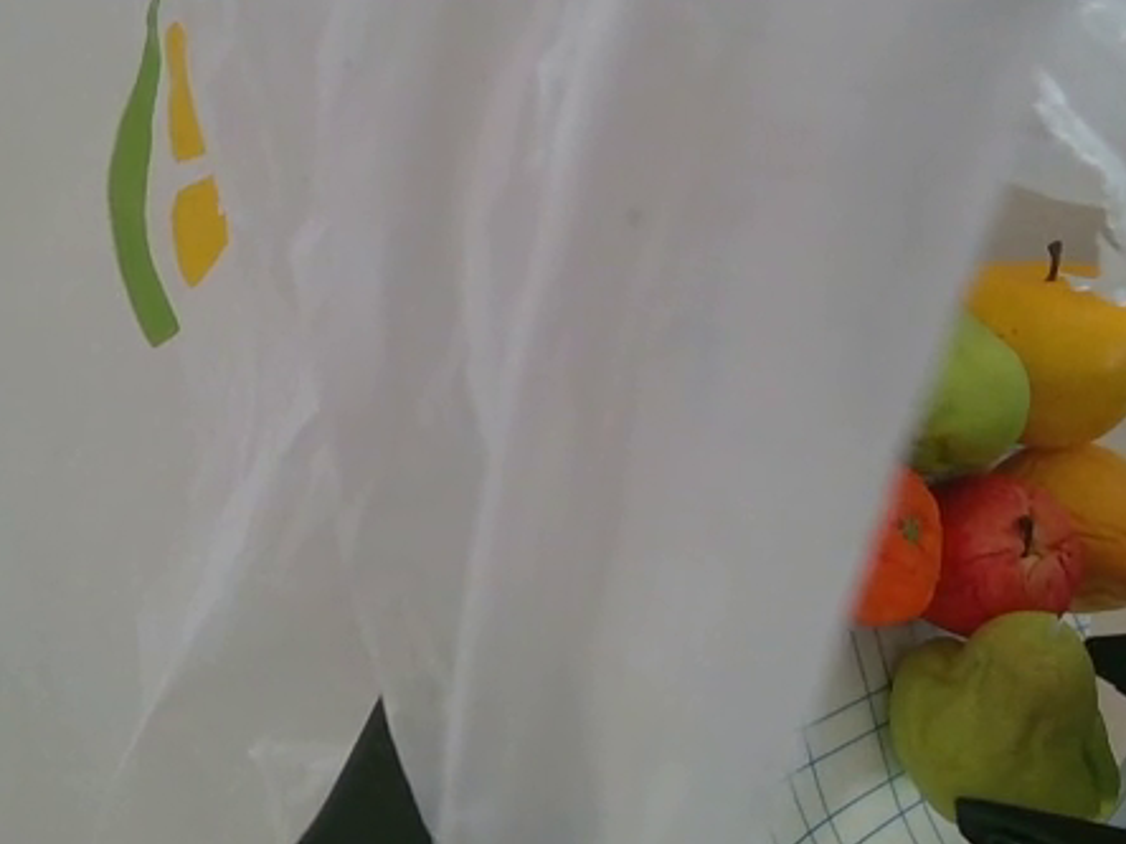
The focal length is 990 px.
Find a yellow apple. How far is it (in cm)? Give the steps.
Pixel: (1058, 340)
Edge pixels: (1037, 259), (1111, 429)
Size in pixels = sqrt((1111 - 1037)**2 + (429 - 259)**2) = 185 px
True size ~ 7.0 cm
Depth = focal length * true size / size in pixels = 990 * 7.0 / 185 = 37.5 cm
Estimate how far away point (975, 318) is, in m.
0.361
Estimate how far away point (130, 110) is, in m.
0.294
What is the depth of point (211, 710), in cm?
27.1
